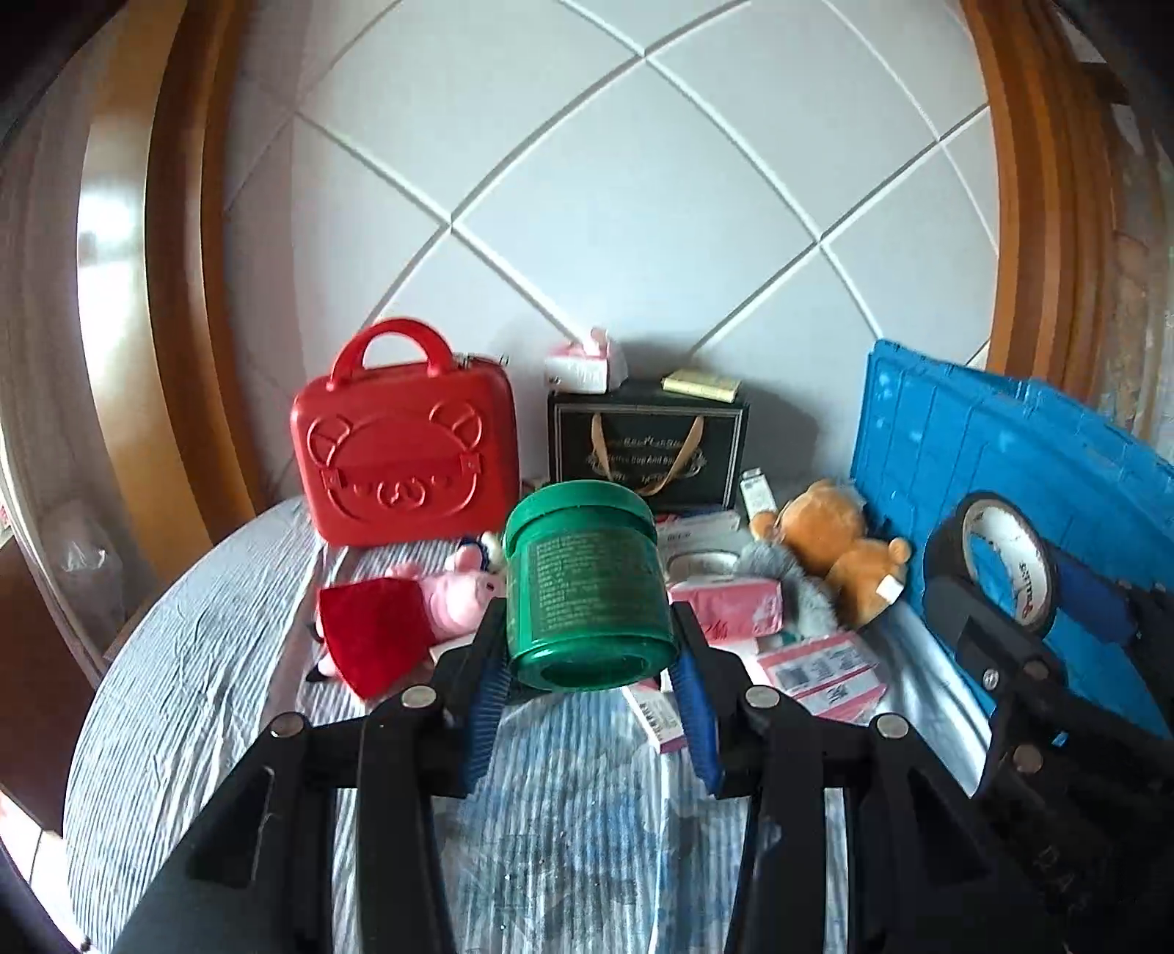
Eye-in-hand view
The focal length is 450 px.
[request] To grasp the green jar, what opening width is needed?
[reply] Just about 37 mm.
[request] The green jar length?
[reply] Roughly 53 mm at its longest.
